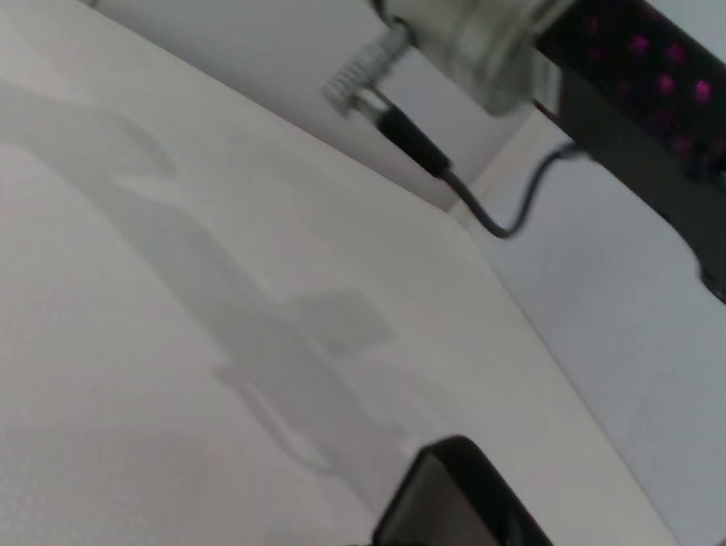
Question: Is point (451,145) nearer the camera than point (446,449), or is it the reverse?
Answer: point (446,449)

